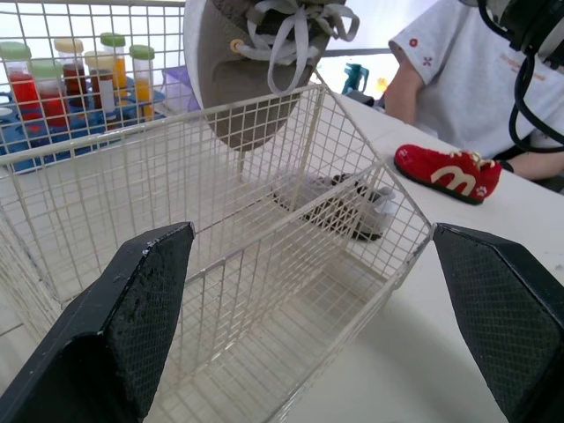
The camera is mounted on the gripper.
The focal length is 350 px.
| sensor-to-point (x=84, y=89) distance | 0.45m |
| depth to point (x=147, y=317) | 0.07m |
| depth at point (x=503, y=280) | 0.07m |
